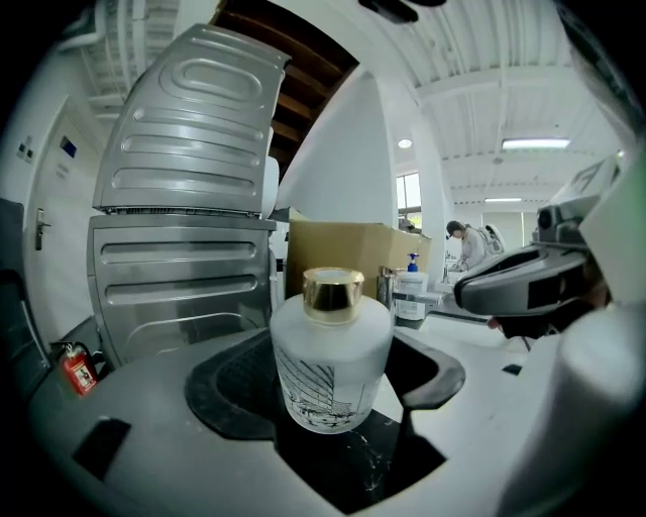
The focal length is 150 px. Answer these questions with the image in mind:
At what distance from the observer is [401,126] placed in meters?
2.06

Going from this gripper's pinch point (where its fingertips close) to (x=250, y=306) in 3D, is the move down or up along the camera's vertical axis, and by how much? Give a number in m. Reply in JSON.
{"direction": "down", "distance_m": 0.094}

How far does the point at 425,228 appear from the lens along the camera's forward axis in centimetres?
143.7

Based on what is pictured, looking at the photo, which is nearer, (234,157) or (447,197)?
(234,157)

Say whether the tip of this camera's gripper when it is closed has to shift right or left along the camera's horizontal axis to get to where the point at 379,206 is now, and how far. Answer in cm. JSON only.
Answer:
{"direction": "right", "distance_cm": 35.4}

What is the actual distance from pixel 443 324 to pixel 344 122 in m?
1.61

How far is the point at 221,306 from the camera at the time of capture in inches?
13.81

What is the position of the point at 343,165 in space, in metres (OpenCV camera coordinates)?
(0.151, -0.758, 1.143)

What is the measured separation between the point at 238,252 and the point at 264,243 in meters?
0.08

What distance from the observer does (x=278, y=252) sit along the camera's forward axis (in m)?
1.12

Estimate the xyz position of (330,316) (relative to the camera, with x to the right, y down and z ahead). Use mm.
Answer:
(3, 31, 76)

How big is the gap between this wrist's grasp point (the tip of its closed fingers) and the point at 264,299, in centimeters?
39.4

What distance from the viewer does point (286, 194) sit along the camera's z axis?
1787 mm

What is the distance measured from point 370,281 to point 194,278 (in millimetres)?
474

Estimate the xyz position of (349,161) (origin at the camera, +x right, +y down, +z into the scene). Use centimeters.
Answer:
(19.6, -77.1, 110.2)

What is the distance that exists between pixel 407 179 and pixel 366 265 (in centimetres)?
605.7

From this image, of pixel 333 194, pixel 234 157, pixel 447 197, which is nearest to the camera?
pixel 234 157

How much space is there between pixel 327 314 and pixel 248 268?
39.4 cm

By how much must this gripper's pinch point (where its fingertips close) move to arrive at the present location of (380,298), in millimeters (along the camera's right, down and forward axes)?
(128, 51, 249)

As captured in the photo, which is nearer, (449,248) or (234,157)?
(234,157)

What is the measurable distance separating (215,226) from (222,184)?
0.376 feet

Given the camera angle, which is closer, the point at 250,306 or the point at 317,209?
the point at 250,306

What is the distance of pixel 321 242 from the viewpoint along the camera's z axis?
0.55 m

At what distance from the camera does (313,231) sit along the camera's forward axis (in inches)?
22.95

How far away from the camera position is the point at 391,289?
0.34 m

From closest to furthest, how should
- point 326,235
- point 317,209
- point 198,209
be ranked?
point 198,209
point 326,235
point 317,209

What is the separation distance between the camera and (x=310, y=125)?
1272 millimetres
